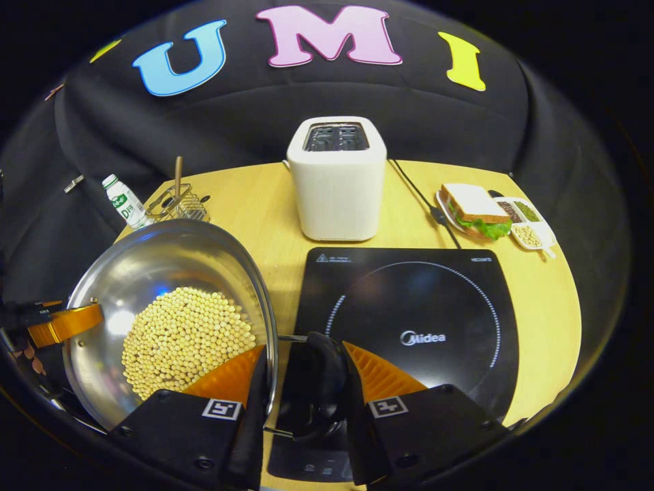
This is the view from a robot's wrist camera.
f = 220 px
the depth at the white toaster at 336,181? Reply in plain English.
Looks like 25.5cm.

For this image, is the camera closer to the black induction cooktop at 430,314 or not, when compared with the sandwich plate at 474,213? Answer yes or no.
Yes

Report the depth value at the wooden table at 259,204. Reply in plain English.
I'd estimate 44.7cm.

Check: the surface at 477,187 nearer than 56cm to camera? Answer yes or no.
Yes

closest to cam between the surface at 474,343 and the surface at 309,277? Reply in plain English.
Should be the surface at 474,343.

Depth-wise, which is further back, the surface at 332,292 or the surface at 221,315? Reply in plain English.
The surface at 332,292 is further away.

